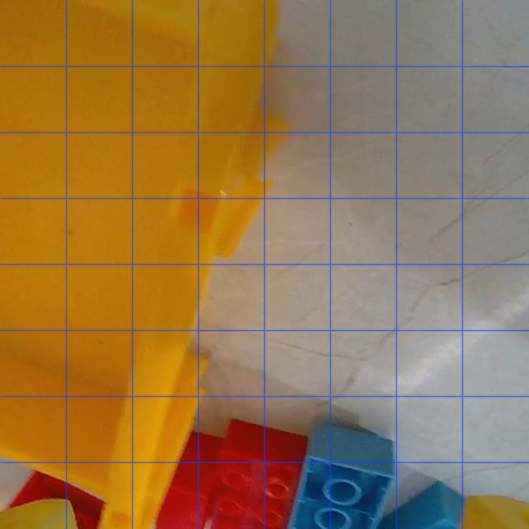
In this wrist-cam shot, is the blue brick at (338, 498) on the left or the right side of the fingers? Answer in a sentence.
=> The answer is right.
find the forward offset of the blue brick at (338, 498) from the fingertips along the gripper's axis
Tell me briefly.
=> About 79mm, forward only.
